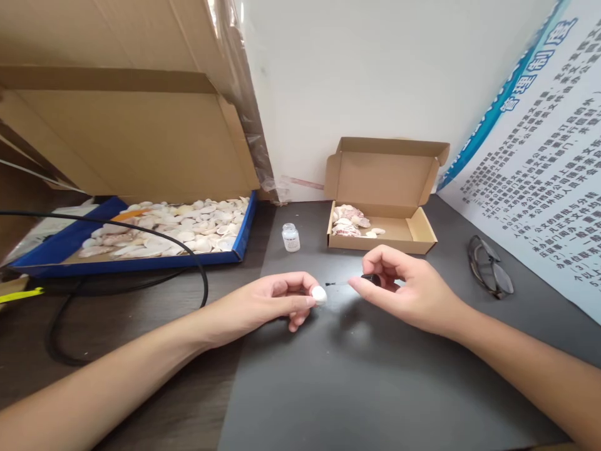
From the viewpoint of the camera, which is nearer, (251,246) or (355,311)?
(355,311)

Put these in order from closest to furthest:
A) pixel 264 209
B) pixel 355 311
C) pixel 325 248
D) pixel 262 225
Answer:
pixel 355 311
pixel 325 248
pixel 262 225
pixel 264 209

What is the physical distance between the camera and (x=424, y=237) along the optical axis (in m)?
0.33

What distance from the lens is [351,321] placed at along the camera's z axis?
0.23 meters

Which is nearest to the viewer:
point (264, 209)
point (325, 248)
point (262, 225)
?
point (325, 248)

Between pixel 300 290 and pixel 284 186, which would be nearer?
pixel 300 290

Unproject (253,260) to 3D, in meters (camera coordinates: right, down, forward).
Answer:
(-0.072, 0.074, 0.332)

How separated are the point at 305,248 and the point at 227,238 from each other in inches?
5.13

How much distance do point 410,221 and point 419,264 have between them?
0.782 feet

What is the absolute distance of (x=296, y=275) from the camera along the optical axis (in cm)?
23.5

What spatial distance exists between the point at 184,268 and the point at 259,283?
0.16 m

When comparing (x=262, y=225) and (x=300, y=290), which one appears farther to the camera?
(x=262, y=225)

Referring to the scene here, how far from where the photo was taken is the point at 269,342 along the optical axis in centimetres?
22.5

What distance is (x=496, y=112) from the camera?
0.945 ft

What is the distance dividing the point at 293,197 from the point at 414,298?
1.166 feet

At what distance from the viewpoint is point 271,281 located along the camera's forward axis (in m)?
0.22

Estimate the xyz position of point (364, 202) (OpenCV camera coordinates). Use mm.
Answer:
(128, -61, 377)

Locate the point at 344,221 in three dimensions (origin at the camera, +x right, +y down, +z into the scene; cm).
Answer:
(8.0, -1.0, 34.7)

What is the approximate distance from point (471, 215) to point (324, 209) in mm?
313

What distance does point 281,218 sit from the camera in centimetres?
41.6

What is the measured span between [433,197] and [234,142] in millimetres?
480

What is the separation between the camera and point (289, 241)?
0.31 m

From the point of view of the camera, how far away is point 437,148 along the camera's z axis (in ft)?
0.90
